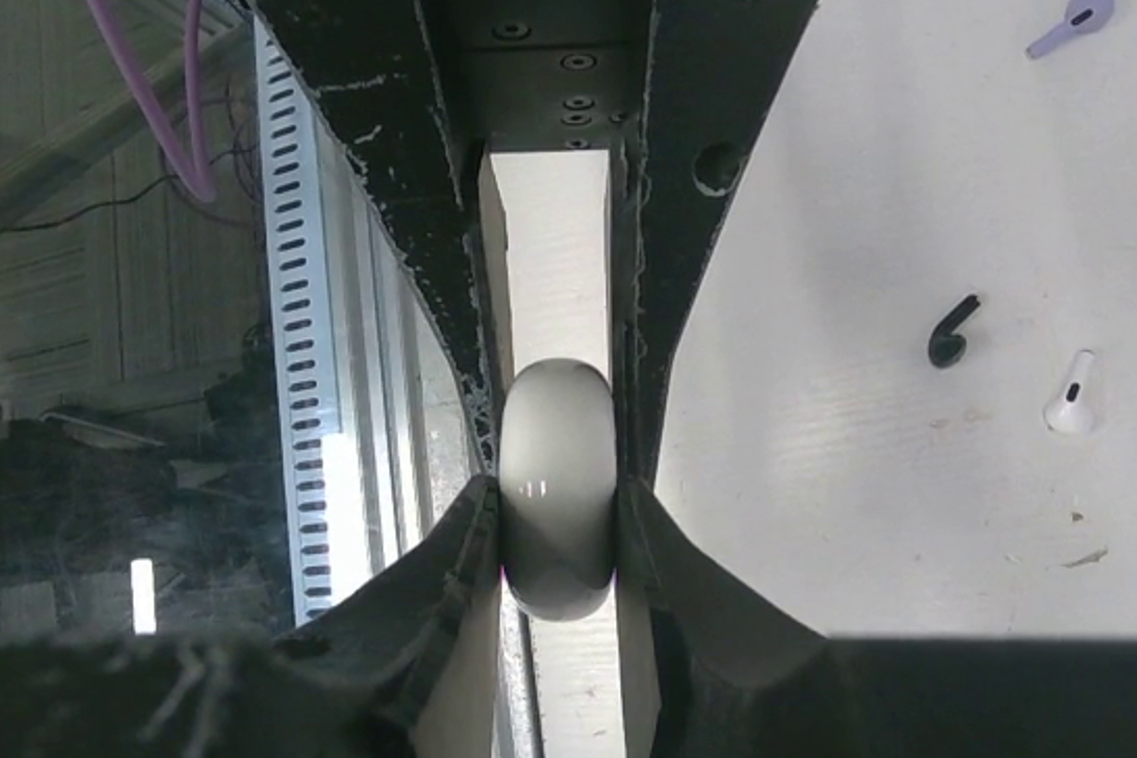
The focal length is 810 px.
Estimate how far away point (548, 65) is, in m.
0.138
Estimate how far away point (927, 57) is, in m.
0.340
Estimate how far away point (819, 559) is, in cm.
34.1
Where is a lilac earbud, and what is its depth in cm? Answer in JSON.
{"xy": [1092, 5], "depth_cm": 31.4}
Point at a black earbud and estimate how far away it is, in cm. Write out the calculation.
Position in the image: (948, 346)
Edge pixels: (940, 366), (960, 303)
Span in the image = √((960 - 940)² + (366 - 303)²) = 66 px
Real span ≈ 2.7 cm
Distance = focal length × real span / span in the image = 810 × 2.7 / 66 = 33.1 cm
